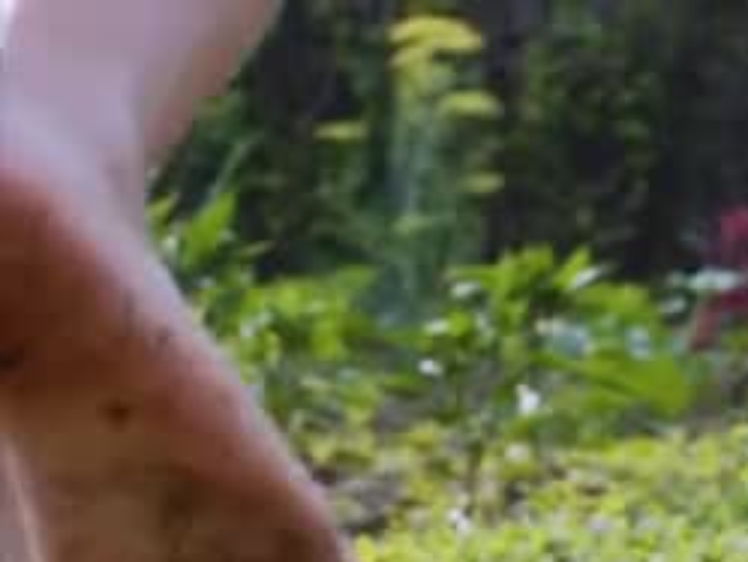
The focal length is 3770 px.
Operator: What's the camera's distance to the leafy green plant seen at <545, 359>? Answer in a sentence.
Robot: It's 371 cm away.
